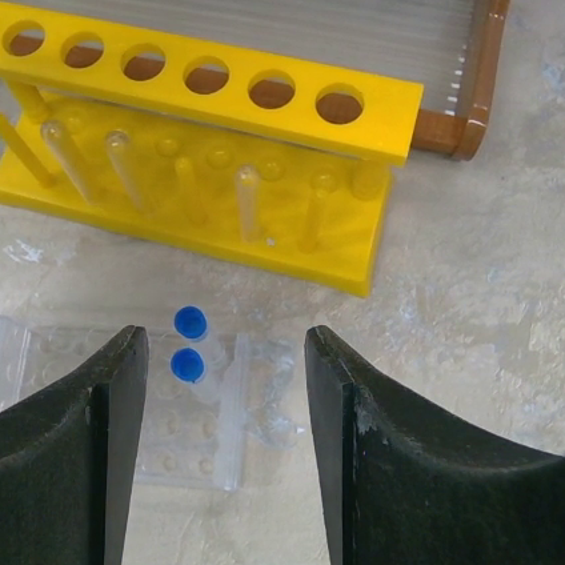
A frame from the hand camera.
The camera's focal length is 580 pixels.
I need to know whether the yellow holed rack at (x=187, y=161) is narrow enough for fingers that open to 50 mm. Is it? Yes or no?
no
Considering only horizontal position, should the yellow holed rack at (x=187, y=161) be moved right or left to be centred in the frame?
right
